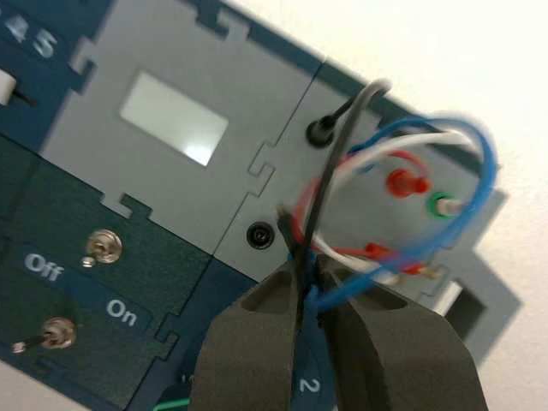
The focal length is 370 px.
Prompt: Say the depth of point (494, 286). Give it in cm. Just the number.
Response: 17.6

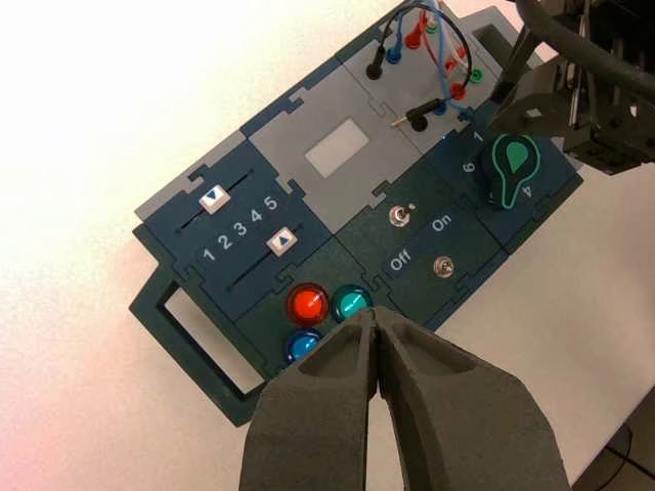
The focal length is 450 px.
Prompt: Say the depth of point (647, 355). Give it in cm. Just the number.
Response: 46.4

